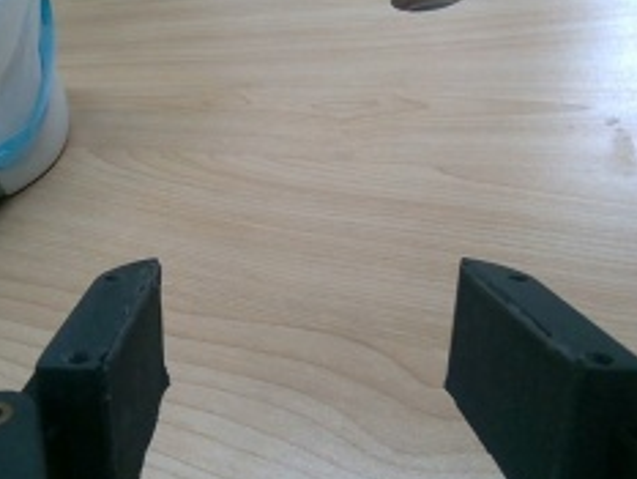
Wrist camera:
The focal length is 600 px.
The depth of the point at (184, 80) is 38.3 centimeters.
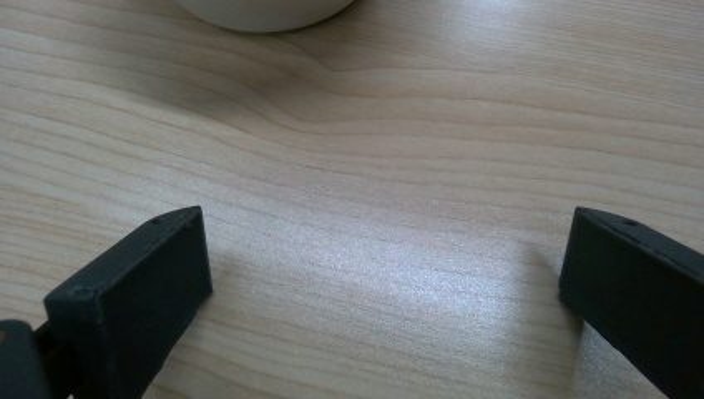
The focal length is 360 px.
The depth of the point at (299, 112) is 12.3 centimeters.
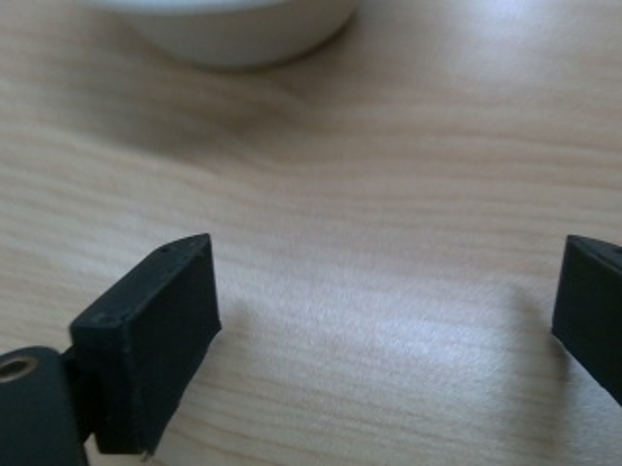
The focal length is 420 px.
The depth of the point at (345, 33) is 15.9 centimeters.
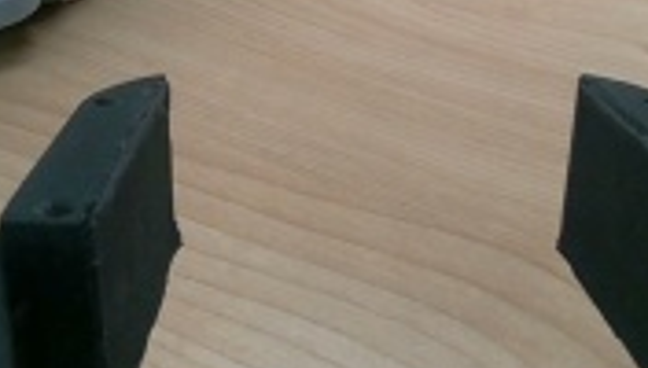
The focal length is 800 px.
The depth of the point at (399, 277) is 22.4 centimeters.
